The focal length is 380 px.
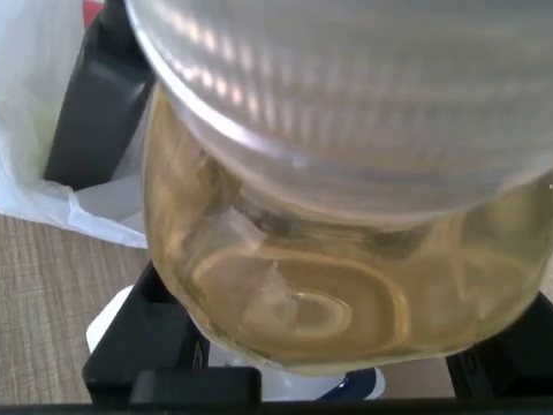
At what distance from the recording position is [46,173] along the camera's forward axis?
18.3 centimetres

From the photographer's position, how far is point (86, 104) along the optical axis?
0.16 metres

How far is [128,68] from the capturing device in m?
0.15

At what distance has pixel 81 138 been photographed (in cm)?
17.2
